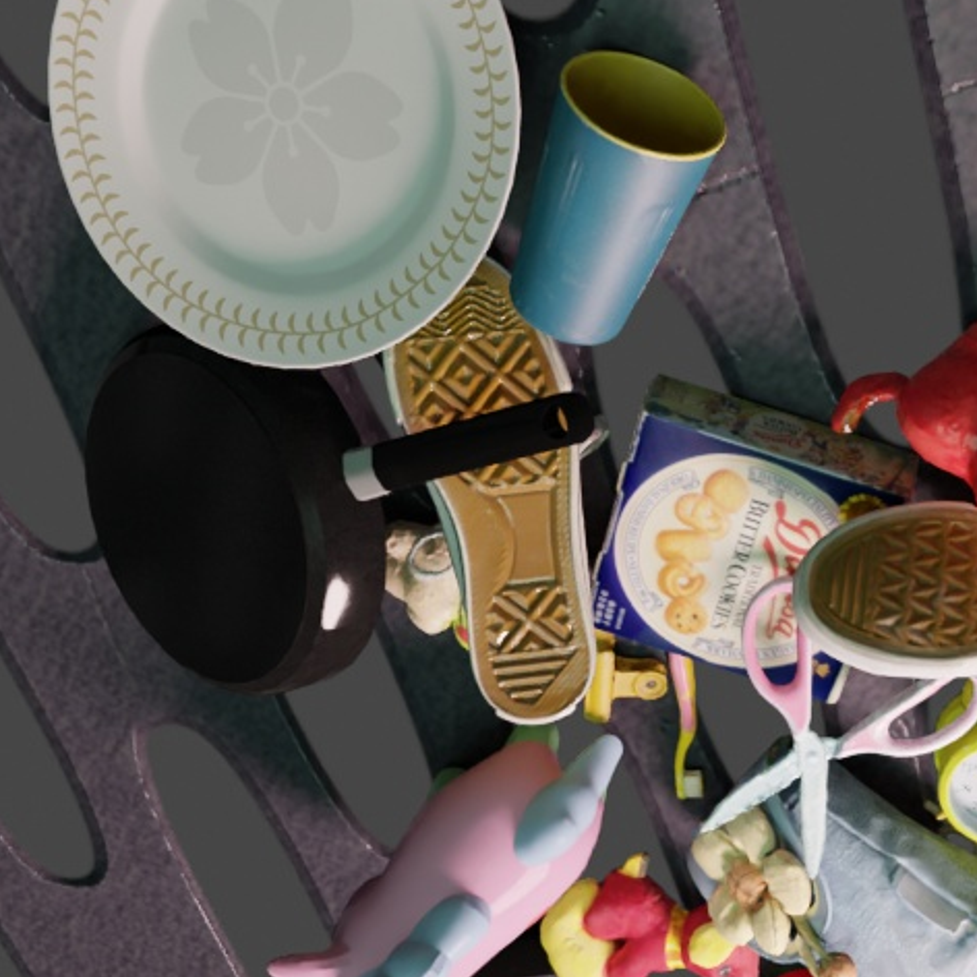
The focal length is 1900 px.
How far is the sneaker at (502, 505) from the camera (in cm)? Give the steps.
Opposite edges: (451, 298), (578, 707)
Actual size across the line of sight ≈ 21.8 cm
Size in the image = √((578 - 451)² + (707 - 298)²) = 428 px
Depth = focal length · actual size / size in the image = 1900 · 21.8 / 428 = 96.8 cm
